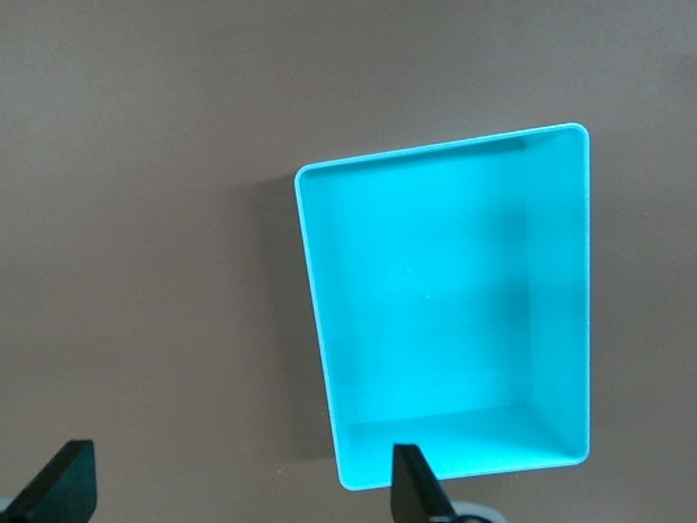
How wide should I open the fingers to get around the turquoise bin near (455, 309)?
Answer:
That'd be about 10.4 in.
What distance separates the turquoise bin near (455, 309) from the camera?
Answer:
I'd say 21.6 in.
